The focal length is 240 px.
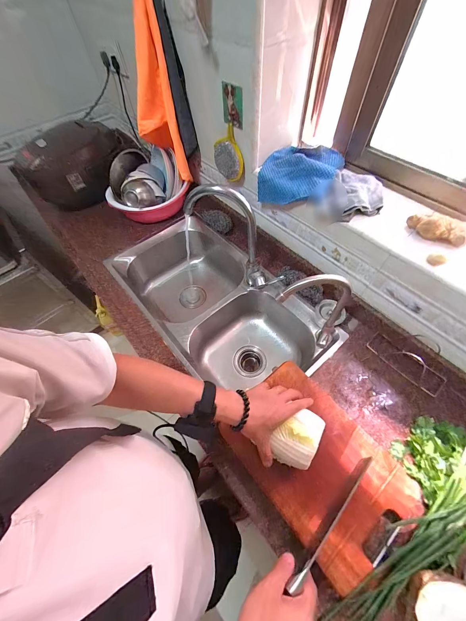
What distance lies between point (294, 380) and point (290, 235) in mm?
420

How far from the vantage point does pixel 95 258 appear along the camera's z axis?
2.871 ft

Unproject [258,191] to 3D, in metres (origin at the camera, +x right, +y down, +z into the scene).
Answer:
(0.075, -0.346, 0.705)

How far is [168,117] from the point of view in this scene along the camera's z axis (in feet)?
2.682

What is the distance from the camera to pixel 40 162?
0.909 meters

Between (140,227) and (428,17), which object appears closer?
(428,17)

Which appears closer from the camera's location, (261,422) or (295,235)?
(261,422)

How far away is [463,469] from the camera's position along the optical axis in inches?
18.88

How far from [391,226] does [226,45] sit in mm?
527

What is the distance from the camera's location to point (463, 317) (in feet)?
1.600

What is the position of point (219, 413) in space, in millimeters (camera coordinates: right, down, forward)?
(-22, 170, 402)

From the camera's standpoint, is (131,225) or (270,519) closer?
(270,519)

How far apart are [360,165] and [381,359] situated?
0.514 m

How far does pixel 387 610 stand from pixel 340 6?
115.5 cm

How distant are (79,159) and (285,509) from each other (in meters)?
1.254

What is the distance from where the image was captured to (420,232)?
0.509 meters

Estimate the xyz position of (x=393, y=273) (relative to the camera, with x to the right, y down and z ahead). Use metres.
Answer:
(0.360, -0.083, 0.544)

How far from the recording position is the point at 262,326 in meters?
0.858

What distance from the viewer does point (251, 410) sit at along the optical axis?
42.4cm

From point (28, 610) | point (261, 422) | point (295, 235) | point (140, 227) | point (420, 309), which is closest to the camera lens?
point (28, 610)

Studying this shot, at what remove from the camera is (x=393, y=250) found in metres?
0.512

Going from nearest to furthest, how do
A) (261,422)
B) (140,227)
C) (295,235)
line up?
(261,422) → (295,235) → (140,227)

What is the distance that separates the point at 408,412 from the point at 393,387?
61 millimetres
